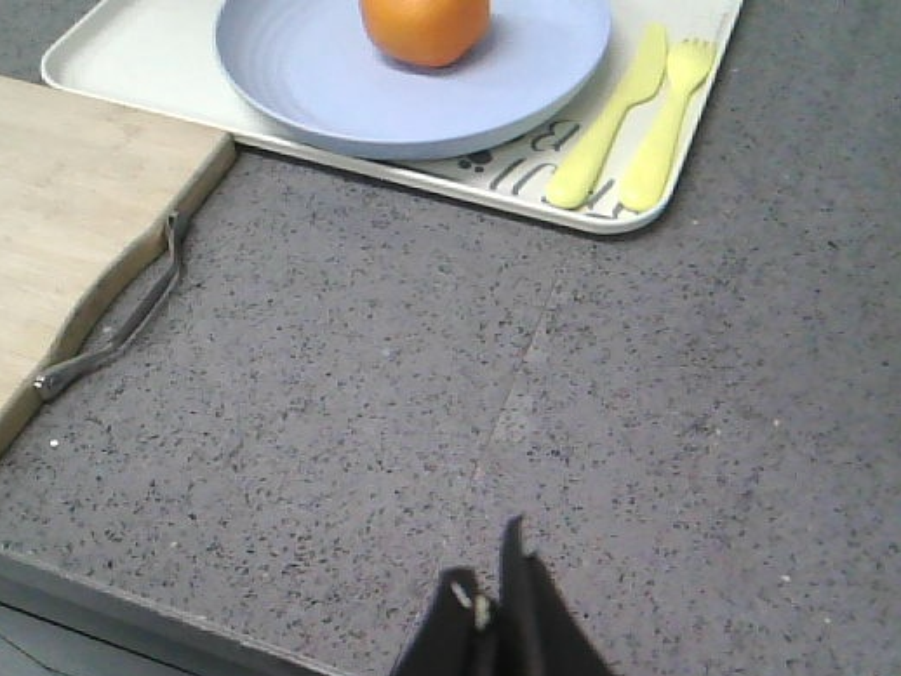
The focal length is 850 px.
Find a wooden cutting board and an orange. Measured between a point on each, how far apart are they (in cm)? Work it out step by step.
Wooden cutting board: pixel (54, 186), depth ≈ 44.1 cm
Orange: pixel (425, 33), depth ≈ 47.0 cm
Gap in the image plane ≈ 20.8 cm
Depth gap = 47.0 − 44.1 = 2.9 cm
Total distance = √(gap in the image plane² + depth gap²) = √(20.8² + 2.9²) = 21.0 cm
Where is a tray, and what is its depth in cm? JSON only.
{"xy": [140, 53], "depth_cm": 52.8}
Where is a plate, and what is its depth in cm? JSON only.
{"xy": [301, 59], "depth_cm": 52.1}
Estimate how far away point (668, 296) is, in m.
0.41
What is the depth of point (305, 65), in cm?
51.8
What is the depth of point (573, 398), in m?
0.38
